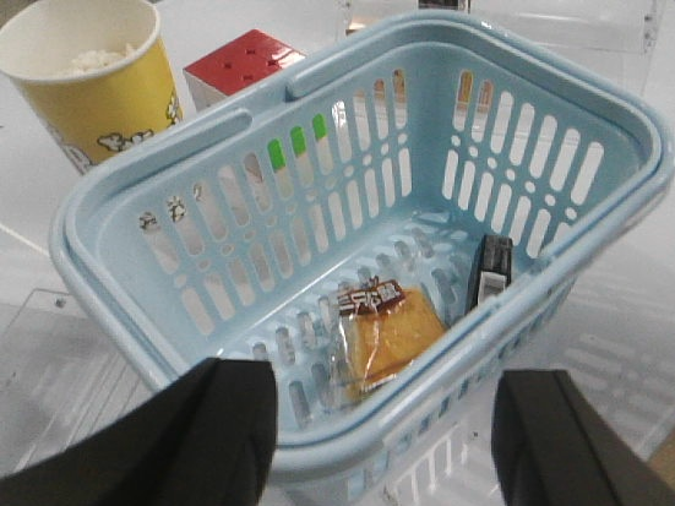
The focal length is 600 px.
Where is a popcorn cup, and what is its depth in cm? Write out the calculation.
Position in the image: (86, 61)
Edge pixels: (29, 103), (159, 34)
Apparent span = √((159 - 29)² + (103 - 34)²) = 147 px
Physical span ≈ 10.5 cm
Depth = focal length · physical span / apparent span = 600 · 10.5 / 147 = 42.9 cm
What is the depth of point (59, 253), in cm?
30.3
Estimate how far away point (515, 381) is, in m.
0.11
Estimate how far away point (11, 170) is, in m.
0.62
